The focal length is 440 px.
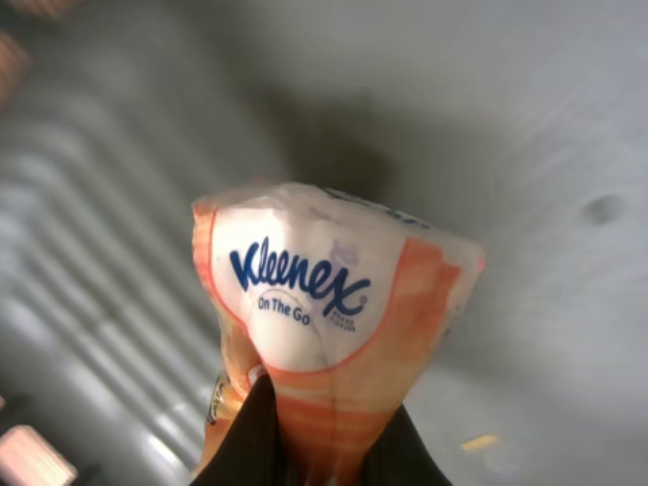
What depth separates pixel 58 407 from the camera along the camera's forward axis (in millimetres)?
158

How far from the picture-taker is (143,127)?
0.402 feet

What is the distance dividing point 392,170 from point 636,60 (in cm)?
5.7

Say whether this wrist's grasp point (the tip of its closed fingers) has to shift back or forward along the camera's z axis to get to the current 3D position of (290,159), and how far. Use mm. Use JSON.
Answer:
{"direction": "forward", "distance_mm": 22}

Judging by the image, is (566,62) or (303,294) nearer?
(303,294)

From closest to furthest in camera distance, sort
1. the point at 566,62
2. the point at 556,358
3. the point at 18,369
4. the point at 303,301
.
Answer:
the point at 303,301, the point at 566,62, the point at 556,358, the point at 18,369

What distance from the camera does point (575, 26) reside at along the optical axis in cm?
9.4

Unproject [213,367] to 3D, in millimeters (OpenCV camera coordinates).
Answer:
(-37, 42, 148)

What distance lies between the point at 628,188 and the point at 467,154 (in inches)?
1.48

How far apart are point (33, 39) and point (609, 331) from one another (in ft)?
0.547

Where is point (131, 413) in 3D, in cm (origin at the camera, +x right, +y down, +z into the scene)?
(-7.2, 6.4, 16.2)

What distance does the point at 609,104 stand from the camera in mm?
98

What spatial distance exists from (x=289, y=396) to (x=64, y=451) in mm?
135

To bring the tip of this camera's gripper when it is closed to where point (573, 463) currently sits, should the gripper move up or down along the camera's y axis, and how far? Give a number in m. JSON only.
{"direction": "down", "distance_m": 0.033}

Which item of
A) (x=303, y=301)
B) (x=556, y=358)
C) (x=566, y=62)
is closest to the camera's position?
(x=303, y=301)

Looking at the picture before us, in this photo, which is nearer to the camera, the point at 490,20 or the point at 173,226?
the point at 490,20

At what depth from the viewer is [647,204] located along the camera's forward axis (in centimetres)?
10.4

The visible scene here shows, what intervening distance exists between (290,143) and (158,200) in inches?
1.77

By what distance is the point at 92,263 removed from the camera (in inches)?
5.60

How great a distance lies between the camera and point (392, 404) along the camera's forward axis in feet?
0.221

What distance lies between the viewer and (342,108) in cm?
11.0

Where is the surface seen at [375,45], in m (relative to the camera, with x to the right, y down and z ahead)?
(0.012, -0.047, 0.104)

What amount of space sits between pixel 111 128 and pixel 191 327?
0.216ft

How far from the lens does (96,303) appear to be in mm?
147

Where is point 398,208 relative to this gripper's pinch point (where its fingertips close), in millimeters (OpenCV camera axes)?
(23, -43, 21)

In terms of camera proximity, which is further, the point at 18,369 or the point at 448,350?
the point at 18,369

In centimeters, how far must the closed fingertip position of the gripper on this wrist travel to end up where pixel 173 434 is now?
9.4
